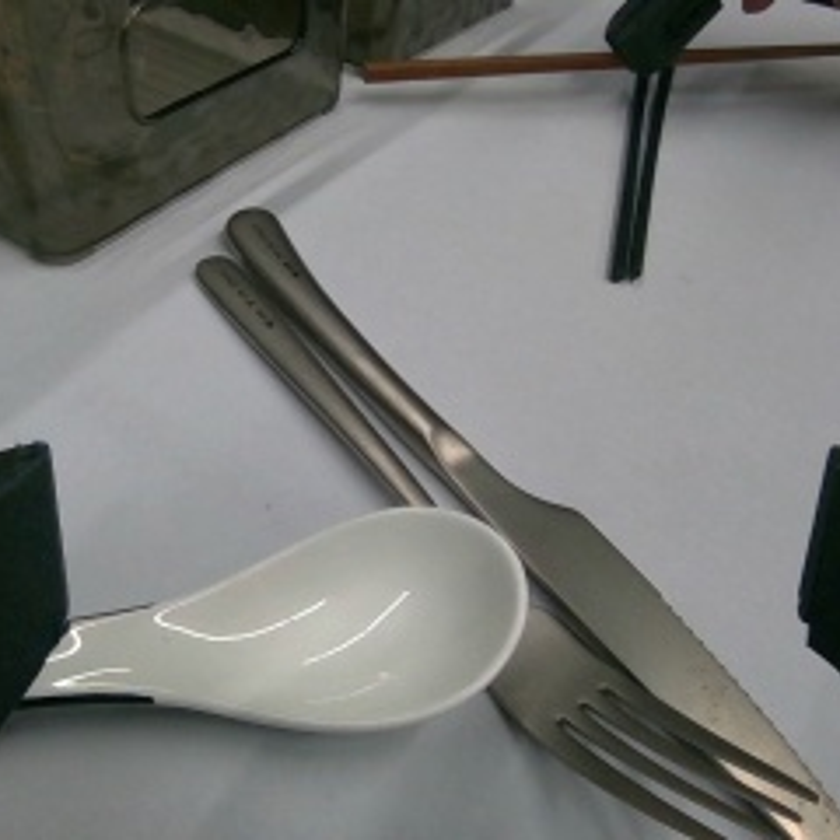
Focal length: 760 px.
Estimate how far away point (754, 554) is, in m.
0.18
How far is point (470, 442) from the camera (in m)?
0.19
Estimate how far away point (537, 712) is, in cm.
14.3
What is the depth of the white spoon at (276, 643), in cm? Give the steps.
True size ≈ 3.3 cm
Edges: (249, 569), (308, 730)
Apparent size = sqrt((308 - 249)^2 + (730 - 569)^2) = 171 px
Distance = focal length * true size / apparent size = 760 * 3.3 / 171 = 14.7 cm
